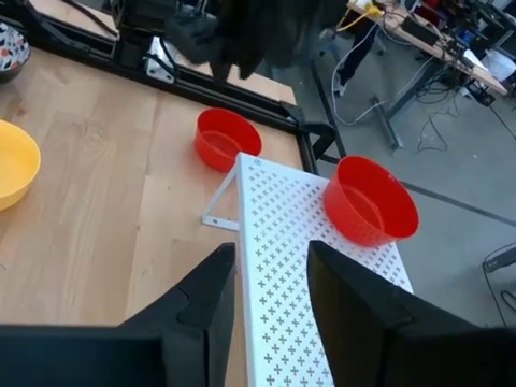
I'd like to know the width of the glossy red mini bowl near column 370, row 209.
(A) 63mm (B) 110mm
(B)
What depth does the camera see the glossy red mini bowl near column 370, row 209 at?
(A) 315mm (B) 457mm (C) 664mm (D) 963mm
(B)
